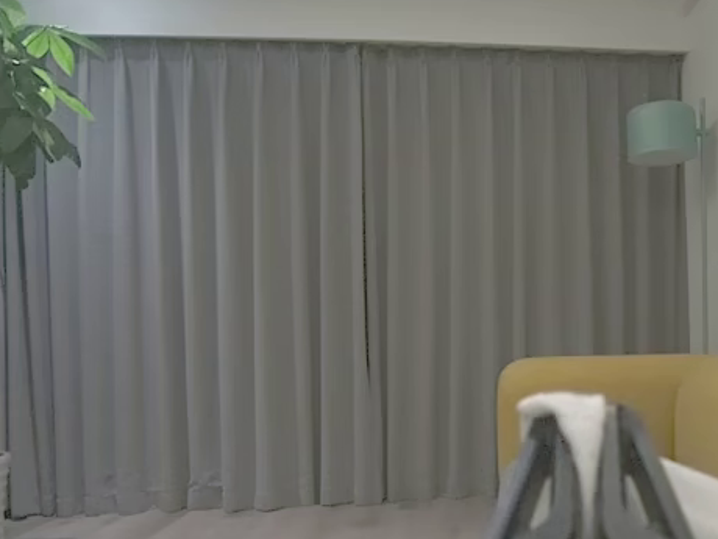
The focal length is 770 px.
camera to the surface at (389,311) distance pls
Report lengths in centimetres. 359.5
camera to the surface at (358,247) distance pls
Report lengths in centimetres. 362.8
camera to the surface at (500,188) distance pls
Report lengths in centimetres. 358.2
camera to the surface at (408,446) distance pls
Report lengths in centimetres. 353.2
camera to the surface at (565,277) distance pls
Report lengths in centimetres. 350.9
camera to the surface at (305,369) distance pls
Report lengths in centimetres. 360.3
